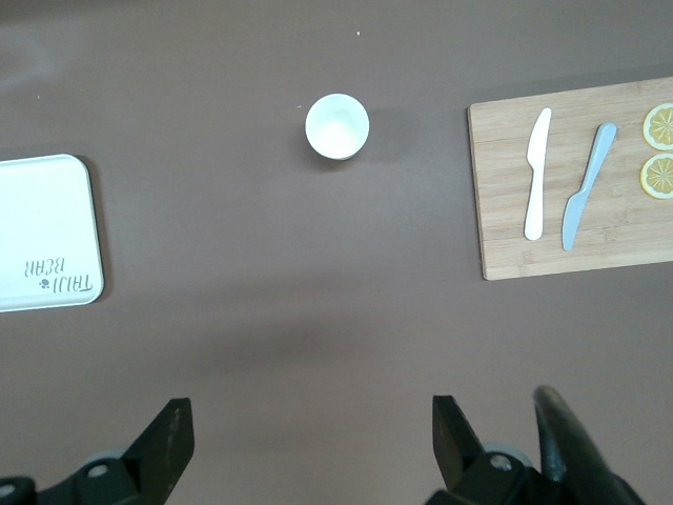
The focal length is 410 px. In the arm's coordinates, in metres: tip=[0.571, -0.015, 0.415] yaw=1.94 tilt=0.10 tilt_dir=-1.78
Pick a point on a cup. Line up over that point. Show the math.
Cup: at (338, 120)
Going straight down, the gripper lands at: (353, 278)
Offset right in the picture ≈ -0.016 m
Offset up in the picture ≈ 0.213 m
Picture right, in the arm's axes = (cos(yaw), sin(yaw)) = (cos(1.94), sin(1.94)) = (-0.361, 0.933)
Picture up, in the arm's axes = (-sin(yaw), cos(yaw)) = (-0.933, -0.361)
Move = offset right × picture right + offset up × picture up = -0.016 × (-0.361, 0.933) + 0.213 × (-0.933, -0.361) = (-0.193, -0.092) m
New position = tip + move = (0.571, -0.015) + (-0.193, -0.092) = (0.378, -0.107) m
Length of the move = √((-0.193)² + (-0.092)²) = 0.214 m
Lined up before moving (within 0.02 m)? 0.214 ≥ 0.02, so no
